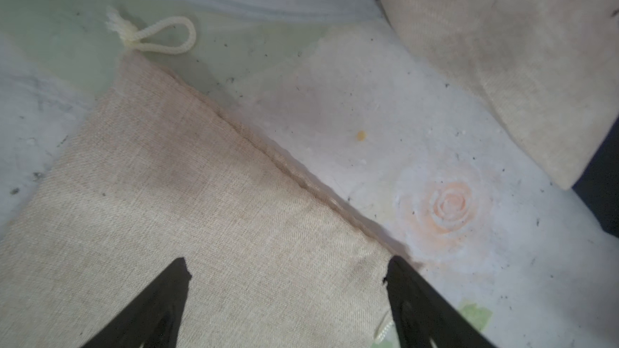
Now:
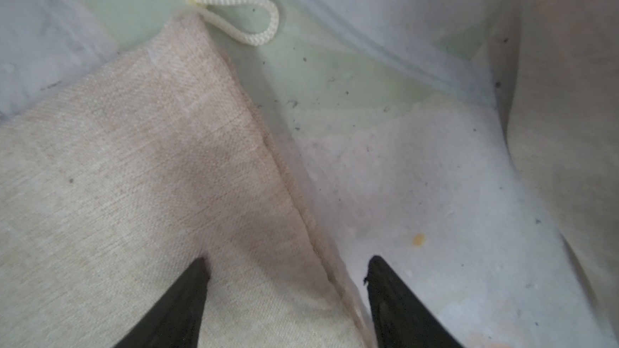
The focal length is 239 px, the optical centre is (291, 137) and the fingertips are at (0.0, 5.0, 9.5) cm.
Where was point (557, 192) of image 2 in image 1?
[437, 58]
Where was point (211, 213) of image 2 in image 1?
[204, 178]
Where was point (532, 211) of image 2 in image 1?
[439, 79]
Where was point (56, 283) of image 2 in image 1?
[125, 265]
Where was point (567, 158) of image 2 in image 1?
[427, 32]
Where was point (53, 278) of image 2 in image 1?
[121, 263]
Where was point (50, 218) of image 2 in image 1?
[102, 225]
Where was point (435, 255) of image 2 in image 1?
[378, 141]
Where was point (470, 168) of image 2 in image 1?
[379, 68]
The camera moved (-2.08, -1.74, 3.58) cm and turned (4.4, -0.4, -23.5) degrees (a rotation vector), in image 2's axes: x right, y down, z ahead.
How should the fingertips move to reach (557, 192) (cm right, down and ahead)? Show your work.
In image 1: (437, 58)
Lens distortion: small
Without the rotation = (437, 58) rotated by (-4.4, 0.4, 23.5) degrees = (453, 141)
Disparity in x = 453 - 557 = -104 px
Pixels from centre = 453 - 291 = 162 px
Depth = (focal length * move right - pixels from centre * move ahead) / disparity = (239 * (-2.08) - 162 * 3.58) / (-104) = (-497.12 - 579.96) / (-104) = -1077.08 / (-104) = 10.4 cm
Right of the camera ~ 11.7 cm
Down from the camera ~ 2.3 cm
From the fingertips = (right, down, depth) - fingertips = (11.7, 2.3, 10.4) - (0.0, 5.0, 9.5) = (11.7, -2.7, 0.9) cm
Would the fingertips close on that exact spot? no
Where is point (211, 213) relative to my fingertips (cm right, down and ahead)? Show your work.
In image 1: (204, 178)
Lens distortion: small
Without the rotation = (204, 178) rotated by (-4.4, 0.4, 23.5) degrees = (192, 158)
Disparity in y = 158 - 213 = -55 px
Pixels from centre = 158 - 137 = 21 px
Depth = (focal length * move down - pixels from centre * move ahead) / disparity = (239 * (-1.74) - 21 * 3.58) / (-55) = (-415.86 - 75.18) / (-55) = -491.04 / (-55) = 8.9 cm
Right of the camera = (x - centre x) * depth / focal length = (211 - 291) * 8.9 / 239 = -3.0 cm
Down from the camera = (y - centre y) * depth / focal length = (213 - 137) * 8.9 / 239 = 2.8 cm
From the fingertips = (right, down, depth) - fingertips = (-3.0, 2.8, 8.9) - (0.0, 5.0, 9.5) = (-3.0, -2.2, -0.6) cm
Would the fingertips close on that exact spot? no
